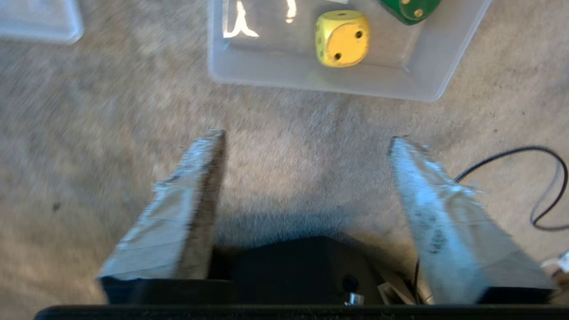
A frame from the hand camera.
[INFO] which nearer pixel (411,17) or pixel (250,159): Pixel (411,17).
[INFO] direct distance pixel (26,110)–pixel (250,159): 28.2 cm.
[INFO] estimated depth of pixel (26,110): 34.5 cm.
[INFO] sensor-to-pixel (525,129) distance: 49.8 cm.
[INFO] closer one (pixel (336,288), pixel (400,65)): Pixel (400,65).
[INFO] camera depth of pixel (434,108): 43.9 cm.
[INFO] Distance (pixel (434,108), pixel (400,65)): 10.5 cm.
